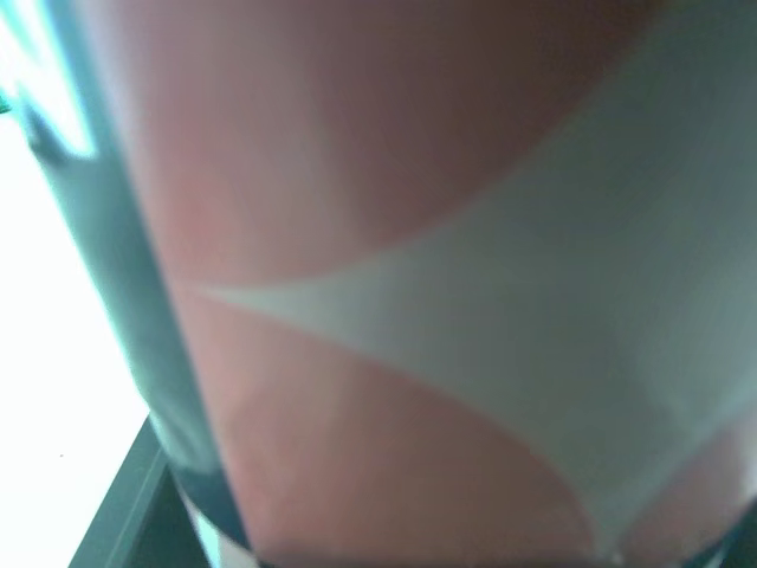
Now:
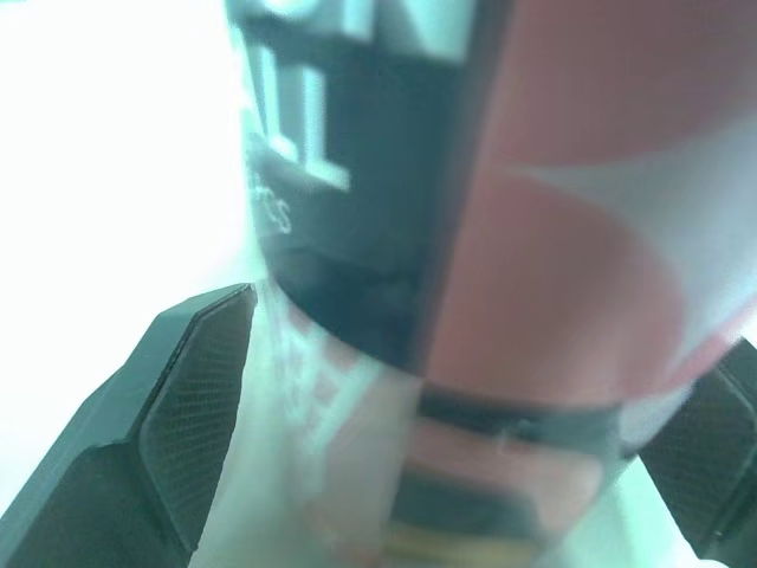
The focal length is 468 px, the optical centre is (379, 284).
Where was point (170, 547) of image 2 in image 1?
out of view
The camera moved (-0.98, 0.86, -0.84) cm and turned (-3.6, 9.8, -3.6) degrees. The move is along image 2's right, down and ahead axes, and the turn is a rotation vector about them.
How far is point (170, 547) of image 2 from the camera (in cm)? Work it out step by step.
In image 1: out of view, so can't triangulate
Estimated depth: about 6.4 cm
